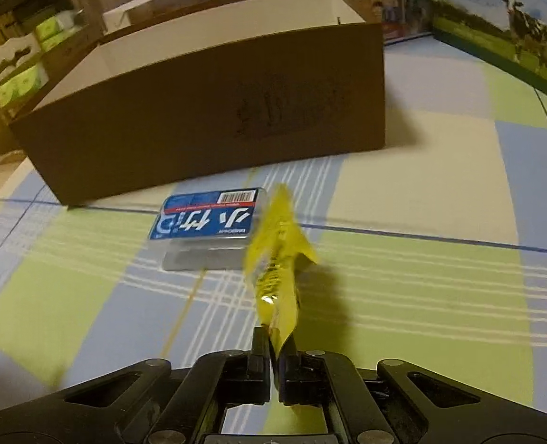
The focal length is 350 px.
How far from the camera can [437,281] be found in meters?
0.206

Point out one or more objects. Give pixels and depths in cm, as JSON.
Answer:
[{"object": "blue label", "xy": [207, 225], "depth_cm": 23.7}, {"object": "brown cardboard box", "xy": [200, 127], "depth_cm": 28.4}, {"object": "yellow sachet", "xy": [279, 265], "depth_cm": 13.7}]

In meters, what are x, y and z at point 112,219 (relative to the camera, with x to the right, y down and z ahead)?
(-0.153, -0.005, 0.314)

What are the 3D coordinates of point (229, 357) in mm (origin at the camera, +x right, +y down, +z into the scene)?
(-12, 38, 94)

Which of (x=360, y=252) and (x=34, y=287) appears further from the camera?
(x=34, y=287)

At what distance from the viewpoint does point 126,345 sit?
0.703 ft

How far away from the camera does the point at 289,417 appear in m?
0.165

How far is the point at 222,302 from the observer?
0.227 metres

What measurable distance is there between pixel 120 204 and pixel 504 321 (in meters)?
0.335

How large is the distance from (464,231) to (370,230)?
6.9 cm

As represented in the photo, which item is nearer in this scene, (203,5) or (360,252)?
(360,252)

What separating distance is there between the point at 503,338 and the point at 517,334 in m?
0.010

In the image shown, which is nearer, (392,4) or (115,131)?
(115,131)

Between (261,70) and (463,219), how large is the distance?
0.184 m

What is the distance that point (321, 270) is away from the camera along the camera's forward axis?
230 millimetres

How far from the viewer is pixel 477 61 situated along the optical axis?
1.357 ft

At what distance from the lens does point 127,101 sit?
26.0 cm

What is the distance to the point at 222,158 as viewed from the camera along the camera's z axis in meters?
0.309
